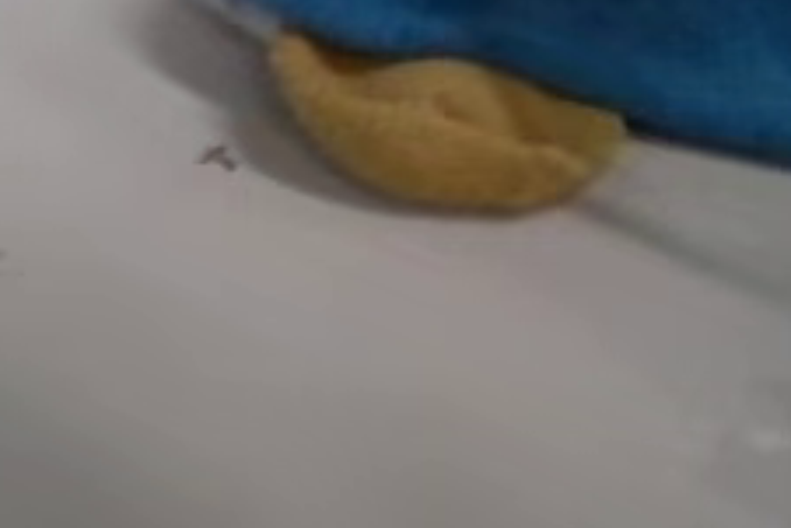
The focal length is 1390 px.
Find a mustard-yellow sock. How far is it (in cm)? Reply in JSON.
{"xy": [449, 131], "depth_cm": 25.2}
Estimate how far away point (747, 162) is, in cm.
27.5
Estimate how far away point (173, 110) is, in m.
0.269
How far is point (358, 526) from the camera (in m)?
0.189
